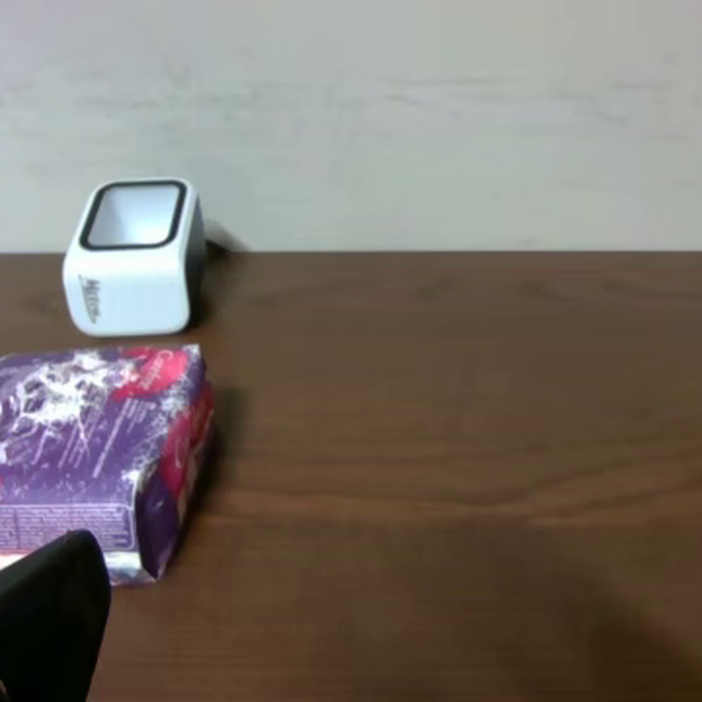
> depth from camera for the purple package
No need to be exact.
About 28 cm.
> do i go right to grab the purple package?
No.
